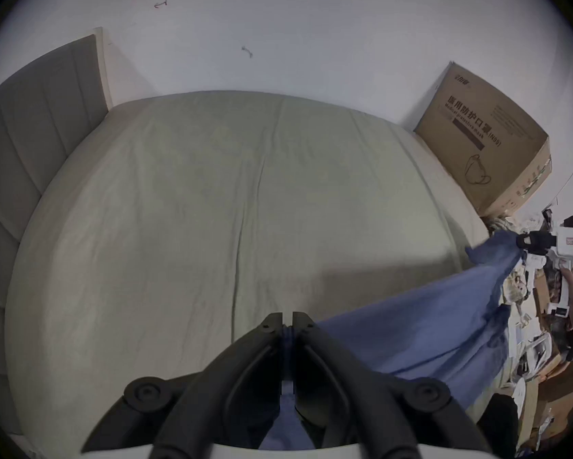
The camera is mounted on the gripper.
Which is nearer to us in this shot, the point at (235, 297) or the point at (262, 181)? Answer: The point at (235, 297)
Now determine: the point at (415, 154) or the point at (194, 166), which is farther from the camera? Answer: The point at (415, 154)
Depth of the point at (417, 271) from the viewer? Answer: 30.5 centimetres
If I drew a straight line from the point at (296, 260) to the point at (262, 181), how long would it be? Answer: 16.1 centimetres
